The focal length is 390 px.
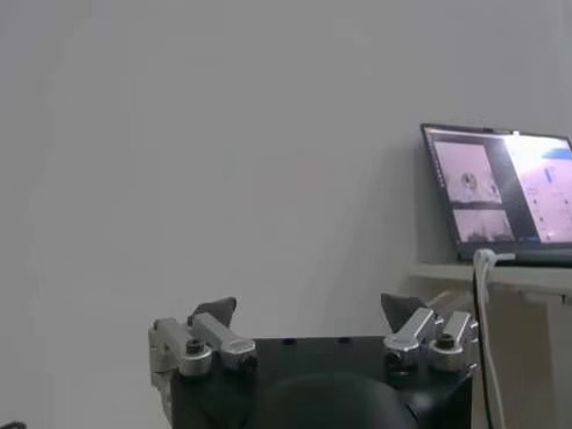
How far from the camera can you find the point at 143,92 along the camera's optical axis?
0.57m

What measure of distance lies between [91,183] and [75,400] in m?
0.29

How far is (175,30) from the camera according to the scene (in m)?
0.59

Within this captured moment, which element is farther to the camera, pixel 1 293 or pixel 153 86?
pixel 153 86

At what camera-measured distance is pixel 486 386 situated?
0.43 metres

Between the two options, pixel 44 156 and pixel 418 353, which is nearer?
pixel 418 353

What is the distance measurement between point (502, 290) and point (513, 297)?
0.149 ft

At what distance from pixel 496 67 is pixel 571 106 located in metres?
0.21

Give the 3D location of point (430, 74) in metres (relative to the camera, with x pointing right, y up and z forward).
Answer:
(0.269, 0.261, 0.706)

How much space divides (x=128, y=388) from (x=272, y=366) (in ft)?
1.57

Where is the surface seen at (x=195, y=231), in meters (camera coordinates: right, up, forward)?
(-0.134, -0.025, 0.573)

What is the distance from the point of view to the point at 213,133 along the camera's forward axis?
59.2 centimetres

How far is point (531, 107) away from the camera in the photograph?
2.514ft

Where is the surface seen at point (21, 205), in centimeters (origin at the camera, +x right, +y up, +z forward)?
(-34.6, 1.1, 51.1)

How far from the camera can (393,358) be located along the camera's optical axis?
14.8 centimetres

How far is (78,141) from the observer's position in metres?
0.54

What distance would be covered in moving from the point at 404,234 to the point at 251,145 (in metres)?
0.31

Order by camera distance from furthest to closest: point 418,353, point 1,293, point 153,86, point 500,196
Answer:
point 500,196, point 153,86, point 1,293, point 418,353

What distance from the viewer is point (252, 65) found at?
0.62m

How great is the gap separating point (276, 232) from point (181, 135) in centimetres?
20.5

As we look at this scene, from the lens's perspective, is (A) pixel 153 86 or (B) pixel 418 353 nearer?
(B) pixel 418 353

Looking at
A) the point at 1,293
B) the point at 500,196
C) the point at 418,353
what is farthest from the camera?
the point at 500,196

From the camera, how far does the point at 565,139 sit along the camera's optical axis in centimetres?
73.1
